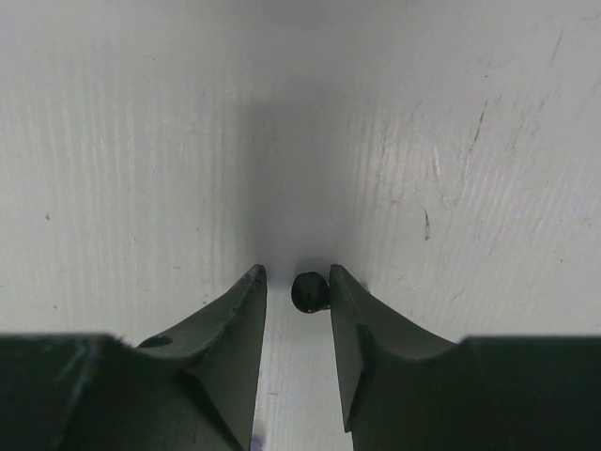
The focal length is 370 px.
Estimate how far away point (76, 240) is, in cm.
14.7
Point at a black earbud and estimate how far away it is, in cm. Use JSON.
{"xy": [309, 292], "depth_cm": 14.8}
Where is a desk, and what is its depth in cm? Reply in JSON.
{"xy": [142, 141], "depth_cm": 13.3}
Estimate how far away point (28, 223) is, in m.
0.14
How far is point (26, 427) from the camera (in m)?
0.03
